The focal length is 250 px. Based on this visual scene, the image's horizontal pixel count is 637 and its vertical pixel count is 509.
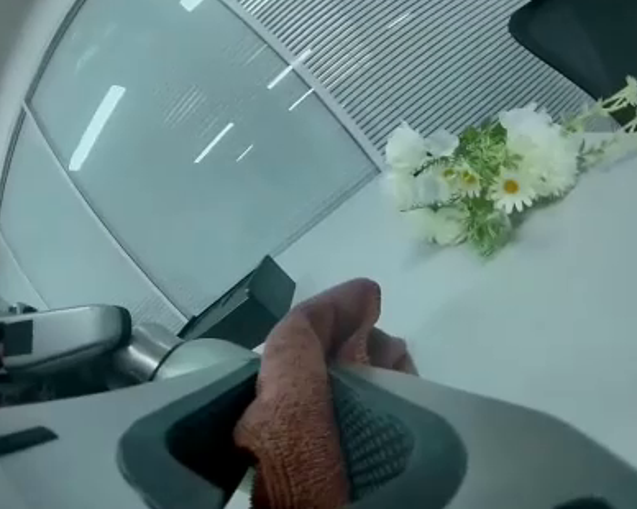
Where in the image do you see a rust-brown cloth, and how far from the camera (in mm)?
(312, 332), 103 mm

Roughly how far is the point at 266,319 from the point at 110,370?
0.812ft

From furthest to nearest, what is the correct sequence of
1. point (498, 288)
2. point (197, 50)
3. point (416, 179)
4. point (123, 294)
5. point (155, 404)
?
point (123, 294)
point (197, 50)
point (416, 179)
point (498, 288)
point (155, 404)

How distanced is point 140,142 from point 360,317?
43.88 inches

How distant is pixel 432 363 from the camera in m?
0.15

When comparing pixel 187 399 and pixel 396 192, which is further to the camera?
pixel 396 192

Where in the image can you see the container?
(194, 360)

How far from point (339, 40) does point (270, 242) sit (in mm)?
766

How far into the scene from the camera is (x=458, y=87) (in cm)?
69.9

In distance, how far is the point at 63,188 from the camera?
2.866ft

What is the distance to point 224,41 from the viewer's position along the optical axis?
0.67 meters

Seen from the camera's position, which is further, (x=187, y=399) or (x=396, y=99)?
(x=396, y=99)

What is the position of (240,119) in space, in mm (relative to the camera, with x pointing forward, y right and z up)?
(776, -269, 479)

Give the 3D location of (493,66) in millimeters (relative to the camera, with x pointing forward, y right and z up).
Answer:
(657, 639, 650)

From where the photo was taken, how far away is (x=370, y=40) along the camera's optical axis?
66.2 centimetres

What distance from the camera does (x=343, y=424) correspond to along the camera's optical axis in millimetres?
82

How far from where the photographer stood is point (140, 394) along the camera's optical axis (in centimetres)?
6.1

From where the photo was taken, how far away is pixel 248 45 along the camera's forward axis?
2.228 feet
